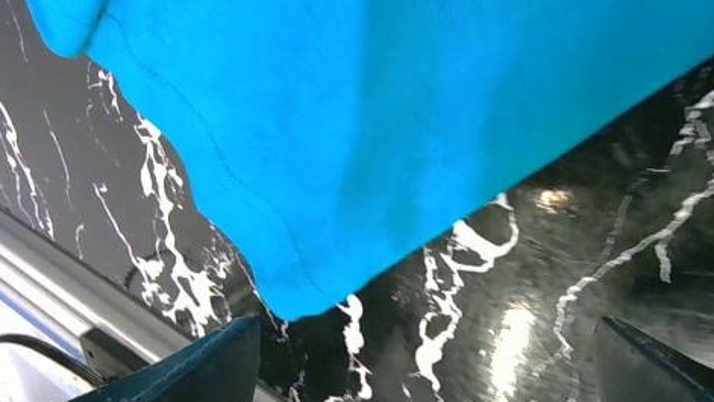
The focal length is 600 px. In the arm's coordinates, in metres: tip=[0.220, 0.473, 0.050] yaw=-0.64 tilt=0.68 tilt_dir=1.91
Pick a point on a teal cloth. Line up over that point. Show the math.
Teal cloth: at (357, 59)
Spot straight below the gripper: (492, 274)
Offset right in the picture ≈ -0.040 m
Offset up in the picture ≈ 0.057 m
Picture right, in the arm's axes = (cos(yaw), sin(yaw)) = (cos(-0.64), sin(-0.64)) = (0.802, -0.597)
Picture up, in the arm's axes = (-sin(yaw), cos(yaw)) = (0.597, 0.802)
Move = offset right * picture right + offset up * picture up = -0.040 * (0.802, -0.597) + 0.057 * (0.597, 0.802) = (0.002, 0.070) m
Goal = tip + move = (0.220, 0.473) + (0.002, 0.070) = (0.222, 0.543) m
Distance to move = sqrt(0.002^2 + 0.070^2) = 0.070 m
Lined up already (within 0.02 m)? 0.070 >= 0.02, so no
